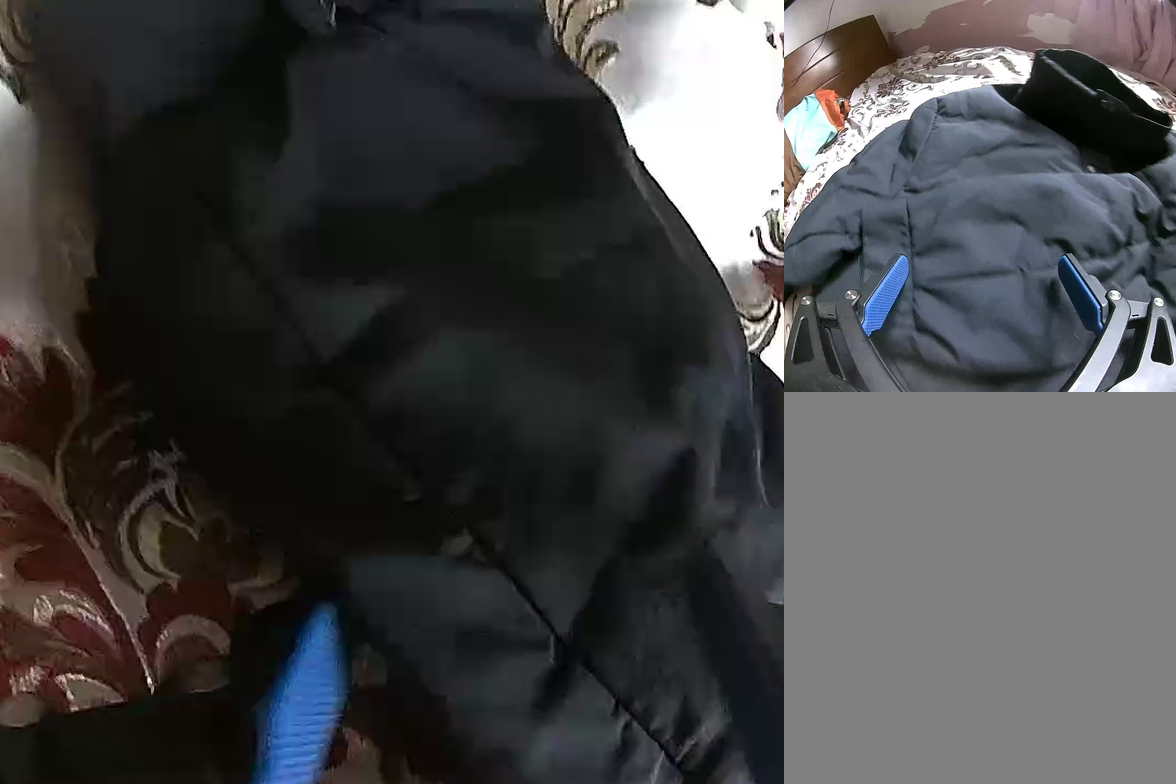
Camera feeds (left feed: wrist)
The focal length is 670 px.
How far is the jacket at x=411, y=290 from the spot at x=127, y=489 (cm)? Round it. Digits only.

6

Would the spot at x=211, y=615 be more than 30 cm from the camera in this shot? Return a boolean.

false

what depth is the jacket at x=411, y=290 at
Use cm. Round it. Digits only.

10

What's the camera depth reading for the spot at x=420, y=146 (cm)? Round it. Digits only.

11

